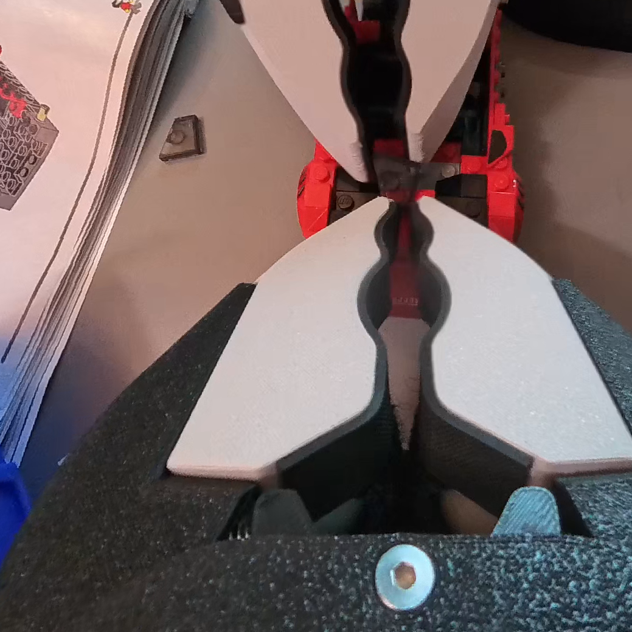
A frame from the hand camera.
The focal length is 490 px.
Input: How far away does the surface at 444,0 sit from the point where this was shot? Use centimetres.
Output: 10.6
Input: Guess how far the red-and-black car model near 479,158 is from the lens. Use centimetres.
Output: 14.7
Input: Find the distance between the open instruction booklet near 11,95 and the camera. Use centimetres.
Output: 19.8
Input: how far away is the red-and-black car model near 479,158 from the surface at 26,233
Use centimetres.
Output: 16.6
